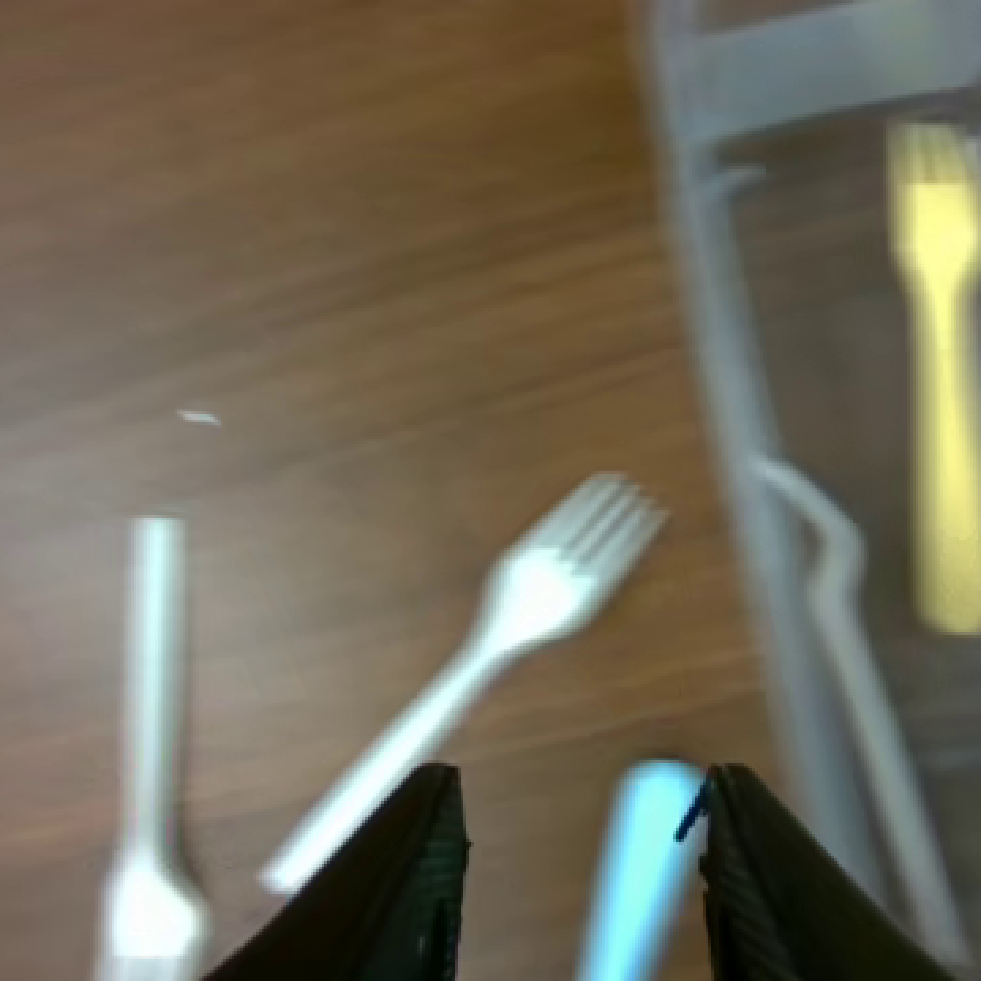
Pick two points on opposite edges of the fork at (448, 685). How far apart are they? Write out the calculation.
Real span ≈ 17.2 cm
Opposite edges: (260, 874), (640, 494)
Apparent span = √((640 - 260)² + (874 - 494)²) = 537 px
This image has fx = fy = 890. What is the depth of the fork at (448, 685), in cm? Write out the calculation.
Distance = focal length × real span / apparent span = 890 × 17.2 / 537 = 28.5 cm
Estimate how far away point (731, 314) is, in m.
0.29
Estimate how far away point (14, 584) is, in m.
0.29
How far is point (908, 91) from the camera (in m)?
0.29
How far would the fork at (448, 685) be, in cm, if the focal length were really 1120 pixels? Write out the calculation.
Distance = focal length × real span / apparent span = 1120 × 17.2 / 537 = 35.9 cm
